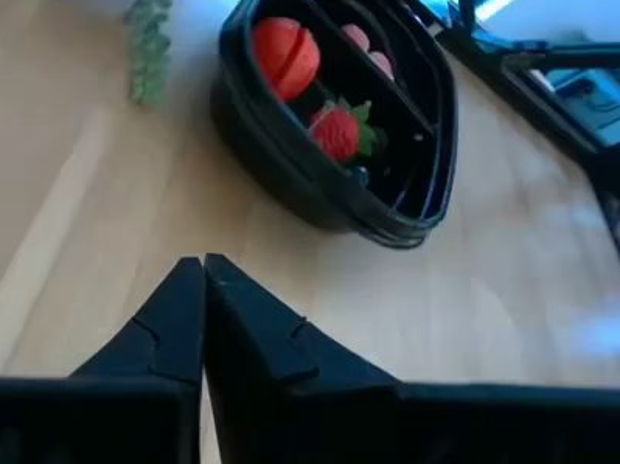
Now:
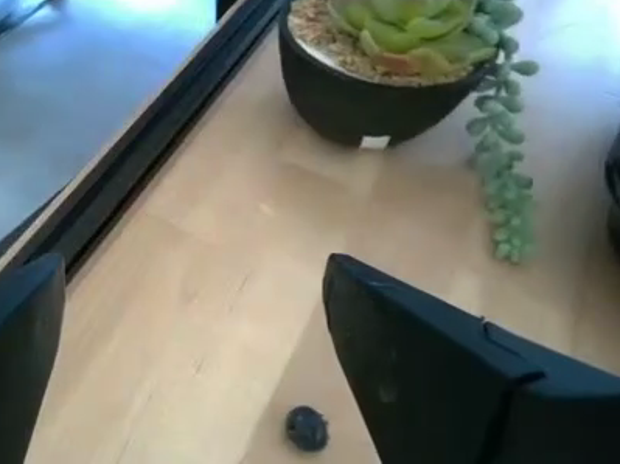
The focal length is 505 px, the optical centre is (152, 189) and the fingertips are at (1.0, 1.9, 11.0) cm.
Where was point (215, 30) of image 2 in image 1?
out of view
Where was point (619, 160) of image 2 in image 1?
[231, 29]
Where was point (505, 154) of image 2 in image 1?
[155, 15]
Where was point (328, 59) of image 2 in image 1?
out of view
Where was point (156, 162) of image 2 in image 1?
out of view
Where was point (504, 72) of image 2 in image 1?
out of view
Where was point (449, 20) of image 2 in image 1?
out of view
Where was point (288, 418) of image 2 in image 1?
out of view
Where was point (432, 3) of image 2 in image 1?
out of view
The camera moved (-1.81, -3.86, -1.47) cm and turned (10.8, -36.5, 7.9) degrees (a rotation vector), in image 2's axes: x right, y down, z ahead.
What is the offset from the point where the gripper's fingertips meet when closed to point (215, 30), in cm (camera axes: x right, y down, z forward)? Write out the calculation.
Match in image 1: out of view, so can't triangulate
Estimated depth ≈ 31.8 cm
Right of the camera = (x - centre x) × depth / focal length = (215 - 152) × 31.8 / 505 = 4.0 cm
Down from the camera = (y - centre y) × depth / focal length = (30 - 189) × 31.8 / 505 = -10.0 cm
From the fingertips = (right, down, depth) - fingertips = (4.0, -10.0, 31.8) - (1.0, 1.9, 11.0) = (3.0, -11.9, 20.8) cm
Is that point where the fingertips would close? no
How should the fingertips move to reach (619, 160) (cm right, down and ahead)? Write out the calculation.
Match in image 1: (231, 29)
Lens distortion: small
Without the rotation = (231, 29) rotated by (-10.8, 36.5, -7.9) degrees = (616, 54)
Parallax in y = 54 - 160 = -106 px
Pixels from centre = 54 - 189 = -135 px
Depth = (focal length × move down - pixels from centre × move ahead) / parallax = (505 × (-3.86) - (-135) × (-1.47)) / (-106) = (-1949.3 - 198.45) / (-106) = -2147.75 / (-106) = 20.3 cm
Right of the camera ≈ 19.0 cm
Down from the camera ≈ -1.2 cm
From the fingertips = (right, down, depth) - fingertips = (19.0, -1.2, 20.3) - (1.0, 1.9, 11.0) = (18.0, -3.1, 9.3) cm
Is that point where the fingertips would close? no
